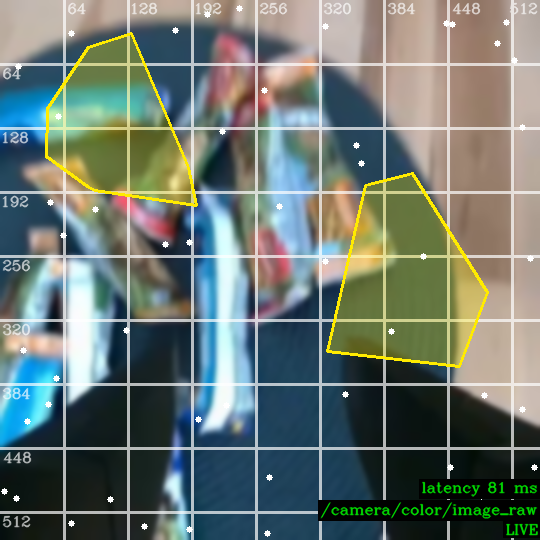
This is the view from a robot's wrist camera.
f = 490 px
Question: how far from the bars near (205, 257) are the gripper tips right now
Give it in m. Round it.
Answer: I'd put it at 0.15 metres.

